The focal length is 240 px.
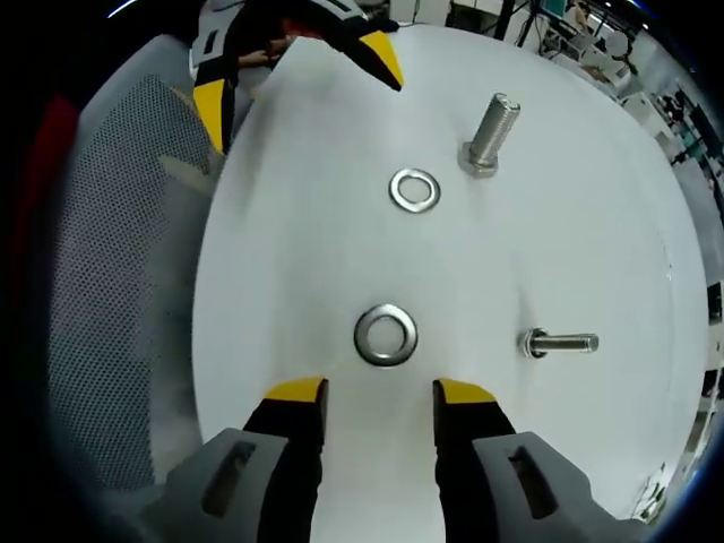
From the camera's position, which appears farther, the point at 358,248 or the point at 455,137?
the point at 455,137

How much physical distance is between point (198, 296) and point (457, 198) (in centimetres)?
19.8

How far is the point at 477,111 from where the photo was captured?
176 mm

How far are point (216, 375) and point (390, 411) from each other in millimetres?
117

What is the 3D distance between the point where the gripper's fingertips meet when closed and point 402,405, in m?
0.019

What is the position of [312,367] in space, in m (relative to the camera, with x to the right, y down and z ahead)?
(-0.034, 0.052, 0.131)

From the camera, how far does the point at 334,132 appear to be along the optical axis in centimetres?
17.0

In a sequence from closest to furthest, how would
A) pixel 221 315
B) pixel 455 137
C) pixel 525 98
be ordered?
1. pixel 221 315
2. pixel 455 137
3. pixel 525 98

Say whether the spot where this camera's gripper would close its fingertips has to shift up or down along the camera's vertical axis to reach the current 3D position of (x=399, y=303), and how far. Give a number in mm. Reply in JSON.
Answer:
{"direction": "up", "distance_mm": 46}

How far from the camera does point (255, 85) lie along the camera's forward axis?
0.200m

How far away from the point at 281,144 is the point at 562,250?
244 millimetres

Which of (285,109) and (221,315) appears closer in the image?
(221,315)

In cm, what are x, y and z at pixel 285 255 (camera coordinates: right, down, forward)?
(-5.4, -1.4, 14.7)

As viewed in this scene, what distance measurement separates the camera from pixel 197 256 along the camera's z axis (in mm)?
185

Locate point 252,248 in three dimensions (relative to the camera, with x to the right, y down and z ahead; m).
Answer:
(-0.080, -0.020, 0.149)

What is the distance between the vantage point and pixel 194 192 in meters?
0.189

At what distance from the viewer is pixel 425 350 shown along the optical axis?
0.131 meters

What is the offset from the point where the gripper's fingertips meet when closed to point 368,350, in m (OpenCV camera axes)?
(-0.005, -0.021, 0.005)

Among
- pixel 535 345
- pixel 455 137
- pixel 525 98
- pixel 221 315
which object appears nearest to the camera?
pixel 535 345

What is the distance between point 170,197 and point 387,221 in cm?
21.5

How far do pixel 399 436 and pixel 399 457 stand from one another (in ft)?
0.054

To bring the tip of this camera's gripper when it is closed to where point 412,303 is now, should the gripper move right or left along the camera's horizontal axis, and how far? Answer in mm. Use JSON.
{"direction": "right", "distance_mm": 20}

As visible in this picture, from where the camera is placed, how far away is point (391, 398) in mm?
126

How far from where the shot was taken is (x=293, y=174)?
0.528 feet

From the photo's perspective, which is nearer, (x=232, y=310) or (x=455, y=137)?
(x=232, y=310)

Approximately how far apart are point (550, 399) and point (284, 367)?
0.183 meters

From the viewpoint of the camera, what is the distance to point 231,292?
5.60 inches
